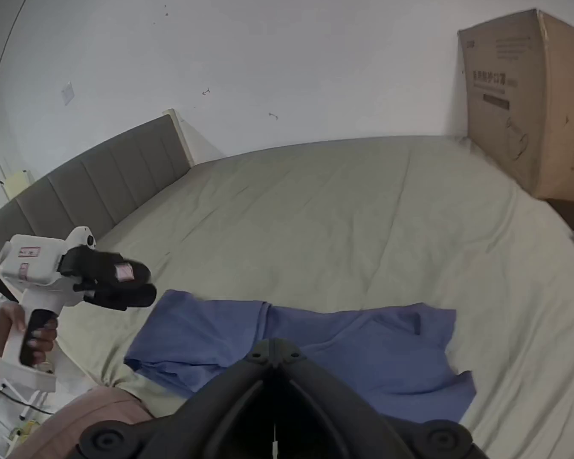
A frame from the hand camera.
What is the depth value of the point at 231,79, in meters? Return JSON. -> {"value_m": 1.061}
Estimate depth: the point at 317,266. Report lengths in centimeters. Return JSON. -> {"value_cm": 40.9}
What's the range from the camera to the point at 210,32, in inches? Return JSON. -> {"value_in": 36.3}
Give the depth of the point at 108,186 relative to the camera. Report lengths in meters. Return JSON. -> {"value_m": 0.858}
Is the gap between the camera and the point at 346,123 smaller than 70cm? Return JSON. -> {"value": false}
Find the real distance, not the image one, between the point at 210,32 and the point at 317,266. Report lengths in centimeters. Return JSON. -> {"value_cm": 125.4}
